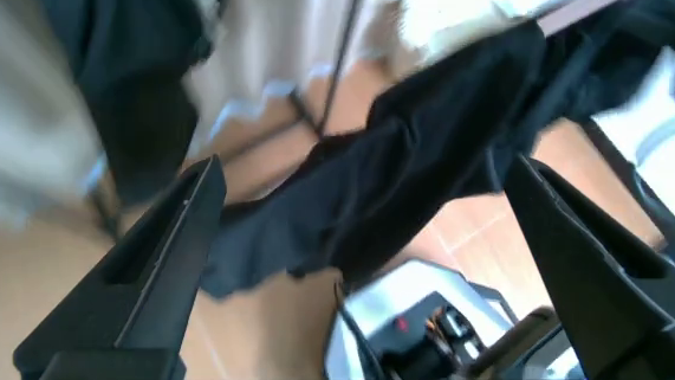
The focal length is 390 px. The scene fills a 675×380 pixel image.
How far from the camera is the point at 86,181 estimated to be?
1.243 m

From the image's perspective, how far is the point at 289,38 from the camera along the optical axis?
3.914ft

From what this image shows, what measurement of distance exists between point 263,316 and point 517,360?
892 millimetres

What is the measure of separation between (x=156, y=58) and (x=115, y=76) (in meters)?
0.055

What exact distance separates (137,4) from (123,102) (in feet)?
0.315

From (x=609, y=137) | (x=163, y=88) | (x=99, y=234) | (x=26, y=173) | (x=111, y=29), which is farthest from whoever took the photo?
(x=609, y=137)

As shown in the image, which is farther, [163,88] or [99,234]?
[99,234]

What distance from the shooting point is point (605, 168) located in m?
1.554

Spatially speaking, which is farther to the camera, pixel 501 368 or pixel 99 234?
pixel 99 234

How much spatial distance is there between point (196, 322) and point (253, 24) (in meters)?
0.881

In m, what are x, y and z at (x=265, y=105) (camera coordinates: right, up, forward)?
(-0.276, 0.322, 1.466)

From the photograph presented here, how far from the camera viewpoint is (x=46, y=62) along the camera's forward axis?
2.443ft

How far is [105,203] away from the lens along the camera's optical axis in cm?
127.4

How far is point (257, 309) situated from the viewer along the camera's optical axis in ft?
3.924

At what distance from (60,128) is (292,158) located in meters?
0.701

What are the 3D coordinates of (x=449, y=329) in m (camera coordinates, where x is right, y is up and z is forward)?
(0.309, -0.384, 1.054)

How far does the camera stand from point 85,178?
122.8 cm

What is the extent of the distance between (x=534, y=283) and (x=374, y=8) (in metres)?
1.113

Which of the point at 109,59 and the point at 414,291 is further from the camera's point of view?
the point at 414,291

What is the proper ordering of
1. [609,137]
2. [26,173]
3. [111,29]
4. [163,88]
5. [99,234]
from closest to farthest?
[111,29] < [163,88] < [26,173] < [99,234] < [609,137]

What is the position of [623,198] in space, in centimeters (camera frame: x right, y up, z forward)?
(115.2, -3.3, 152.3)

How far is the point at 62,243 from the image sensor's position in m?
1.241

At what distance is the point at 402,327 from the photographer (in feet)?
3.368
